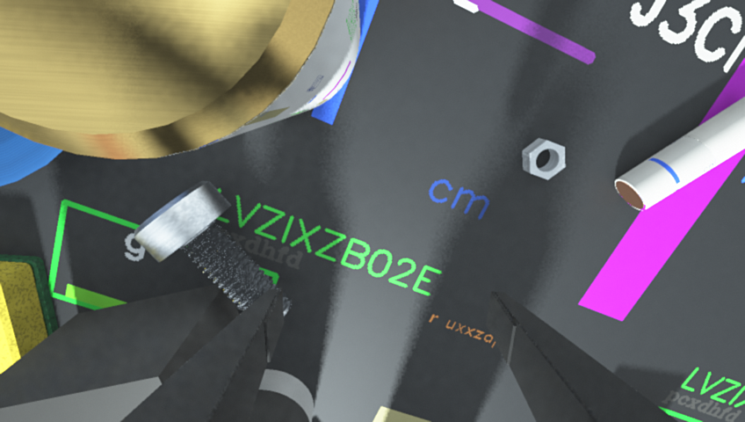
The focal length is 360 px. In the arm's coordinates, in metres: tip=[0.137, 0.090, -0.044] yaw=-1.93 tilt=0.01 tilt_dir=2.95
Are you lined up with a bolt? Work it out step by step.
Bolt: pixel (206, 243)
Where the gripper would land: (380, 250)
Error right in the picture ≈ -0.078 m
Error up in the picture ≈ 0.014 m
Picture right, in the arm's axes = (cos(yaw), sin(yaw)) = (cos(-1.93), sin(-1.93)) = (-0.352, -0.936)
Picture up, in the arm's axes = (-sin(yaw), cos(yaw)) = (0.936, -0.352)
Move = error right · picture right + error up · picture up = -0.078 · (-0.352, -0.936) + 0.014 · (0.936, -0.352) = (0.041, 0.068) m
Target = tip + move = (0.137, 0.090) + (0.041, 0.068) = (0.178, 0.158) m
Length of the move = √(0.041² + 0.068²) = 0.079 m
Lined up (within 0.02 m)? 0.079 ≥ 0.02, so no
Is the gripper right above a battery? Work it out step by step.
Battery: pixel (685, 158)
Where the gripper would land: (380, 250)
Error right in the picture ≈ 0.132 m
Error up in the picture ≈ 0.054 m
Picture right, in the arm's axes = (cos(yaw), sin(yaw)) = (cos(-1.93), sin(-1.93)) = (-0.352, -0.936)
Picture up, in the arm's axes = (-sin(yaw), cos(yaw)) = (0.936, -0.352)
Move = error right · picture right + error up · picture up = 0.132 · (-0.352, -0.936) + 0.054 · (0.936, -0.352) = (0.004, -0.143) m
Target = tip + move = (0.137, 0.090) + (0.004, -0.143) = (0.141, -0.053) m
Length of the move = √(0.004² + (-0.143)²) = 0.143 m
Lined up (within 0.02 m)? 0.143 ≥ 0.02, so no
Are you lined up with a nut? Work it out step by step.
Nut: pixel (553, 162)
Where the gripper would land: (380, 250)
Error right in the picture ≈ 0.079 m
Error up in the picture ≈ 0.049 m
Picture right, in the arm's axes = (cos(yaw), sin(yaw)) = (cos(-1.93), sin(-1.93)) = (-0.352, -0.936)
Picture up, in the arm's axes = (-sin(yaw), cos(yaw)) = (0.936, -0.352)
Move = error right · picture right + error up · picture up = 0.079 · (-0.352, -0.936) + 0.049 · (0.936, -0.352) = (0.018, -0.091) m
Target = tip + move = (0.137, 0.090) + (0.018, -0.091) = (0.155, -0.001) m
Length of the move = √(0.018² + (-0.091)²) = 0.093 m
Lined up (within 0.02 m)? 0.093 ≥ 0.02, so no
